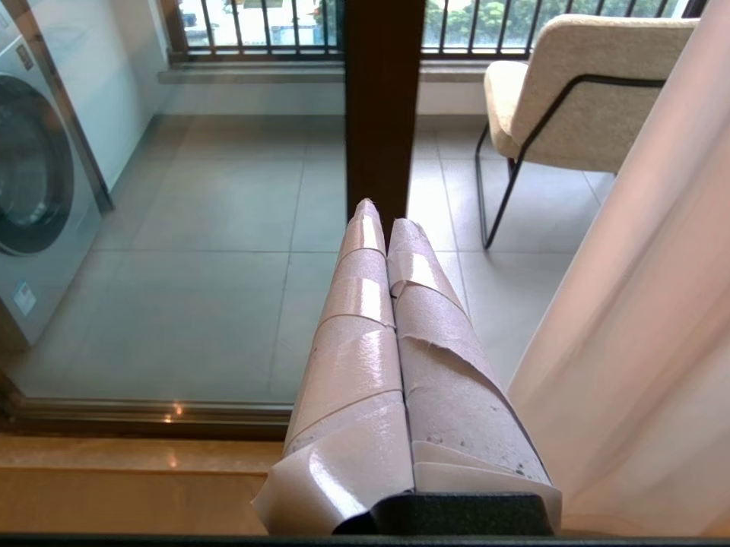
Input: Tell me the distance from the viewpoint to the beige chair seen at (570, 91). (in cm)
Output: Roughly 136.6 cm from the viewpoint.
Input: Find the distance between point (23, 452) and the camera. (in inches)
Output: It's 47.2 in away.
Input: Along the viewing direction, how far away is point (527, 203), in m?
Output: Roughly 2.004 m from the viewpoint.
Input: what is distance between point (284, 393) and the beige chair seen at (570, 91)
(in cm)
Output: Close to 110.0 cm.
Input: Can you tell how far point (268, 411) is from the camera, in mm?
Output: The camera is 1185 mm from point (268, 411).
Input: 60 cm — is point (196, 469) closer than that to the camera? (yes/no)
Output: no
